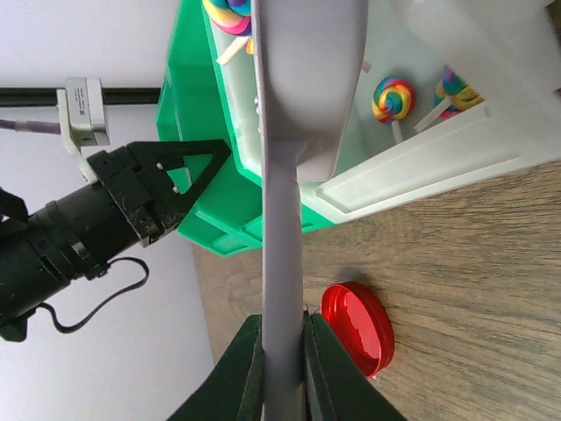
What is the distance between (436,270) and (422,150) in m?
0.08

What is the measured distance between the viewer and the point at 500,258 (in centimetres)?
14.6

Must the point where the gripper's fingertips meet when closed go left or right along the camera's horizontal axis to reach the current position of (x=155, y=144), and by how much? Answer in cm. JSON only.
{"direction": "left", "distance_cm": 9.4}

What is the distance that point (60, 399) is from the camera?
64.2 centimetres

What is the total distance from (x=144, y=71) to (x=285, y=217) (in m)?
0.72

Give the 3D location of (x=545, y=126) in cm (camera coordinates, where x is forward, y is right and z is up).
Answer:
(9.0, 7.1, 2.2)

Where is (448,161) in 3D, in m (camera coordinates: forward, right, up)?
(0.117, 0.058, 0.017)

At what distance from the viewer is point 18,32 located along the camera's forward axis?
0.51m

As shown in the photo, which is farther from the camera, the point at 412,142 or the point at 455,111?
the point at 455,111

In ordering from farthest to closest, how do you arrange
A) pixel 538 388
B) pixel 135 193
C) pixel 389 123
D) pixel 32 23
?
pixel 32 23
pixel 135 193
pixel 389 123
pixel 538 388

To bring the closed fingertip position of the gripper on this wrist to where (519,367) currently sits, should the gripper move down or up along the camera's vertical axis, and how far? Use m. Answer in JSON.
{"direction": "down", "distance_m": 0.034}

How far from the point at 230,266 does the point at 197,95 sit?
270 mm

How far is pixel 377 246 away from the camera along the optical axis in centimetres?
21.5

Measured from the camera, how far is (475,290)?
159 mm

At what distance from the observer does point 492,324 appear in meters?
0.15

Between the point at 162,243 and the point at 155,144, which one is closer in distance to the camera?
the point at 155,144

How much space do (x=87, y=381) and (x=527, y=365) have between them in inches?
29.86

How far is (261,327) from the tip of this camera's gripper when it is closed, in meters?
0.02

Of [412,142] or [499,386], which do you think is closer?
[412,142]

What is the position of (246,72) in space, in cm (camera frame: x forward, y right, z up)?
(17.9, -1.7, 7.3)

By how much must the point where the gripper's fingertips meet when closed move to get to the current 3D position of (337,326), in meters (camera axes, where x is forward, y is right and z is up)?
(0.164, 0.043, -0.054)

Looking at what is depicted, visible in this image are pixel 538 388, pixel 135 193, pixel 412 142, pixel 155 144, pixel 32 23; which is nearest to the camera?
pixel 412 142

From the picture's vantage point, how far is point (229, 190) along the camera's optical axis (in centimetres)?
28.8

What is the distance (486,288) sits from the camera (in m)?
0.15

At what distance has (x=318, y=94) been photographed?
0.08 m

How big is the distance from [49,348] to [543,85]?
0.81 m
